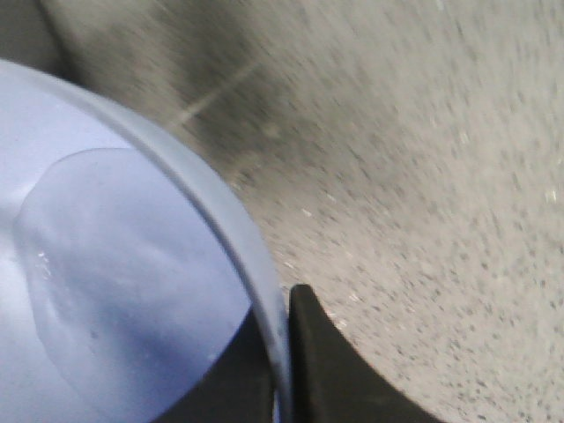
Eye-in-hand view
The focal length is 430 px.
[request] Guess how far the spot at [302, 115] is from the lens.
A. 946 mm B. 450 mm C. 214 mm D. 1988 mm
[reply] C.
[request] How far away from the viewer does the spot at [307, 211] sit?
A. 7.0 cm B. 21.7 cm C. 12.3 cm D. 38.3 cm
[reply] B.
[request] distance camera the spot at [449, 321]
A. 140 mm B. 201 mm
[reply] B.
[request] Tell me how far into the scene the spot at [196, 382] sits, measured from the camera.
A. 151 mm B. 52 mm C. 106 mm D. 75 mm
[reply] A.
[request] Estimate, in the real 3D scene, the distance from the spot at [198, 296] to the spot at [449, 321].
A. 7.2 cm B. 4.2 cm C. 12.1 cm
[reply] C.
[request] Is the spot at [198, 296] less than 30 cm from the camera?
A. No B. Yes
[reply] B.
